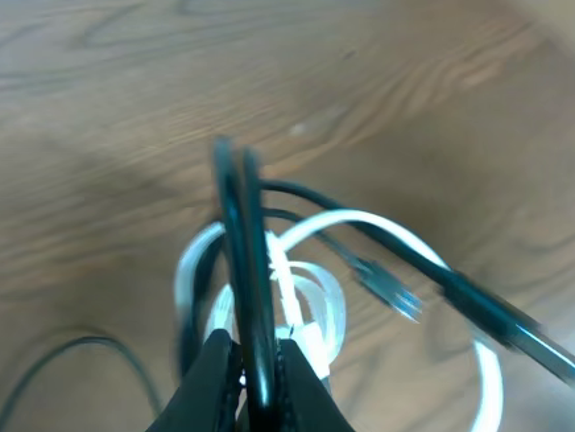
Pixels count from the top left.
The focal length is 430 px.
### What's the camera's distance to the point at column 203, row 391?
about 6.9 cm

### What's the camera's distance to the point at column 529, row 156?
about 55.1 cm

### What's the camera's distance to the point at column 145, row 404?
about 29.8 cm

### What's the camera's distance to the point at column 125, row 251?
about 34.7 cm

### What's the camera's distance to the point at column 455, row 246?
about 44.7 cm

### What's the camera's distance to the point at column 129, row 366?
about 30.7 cm

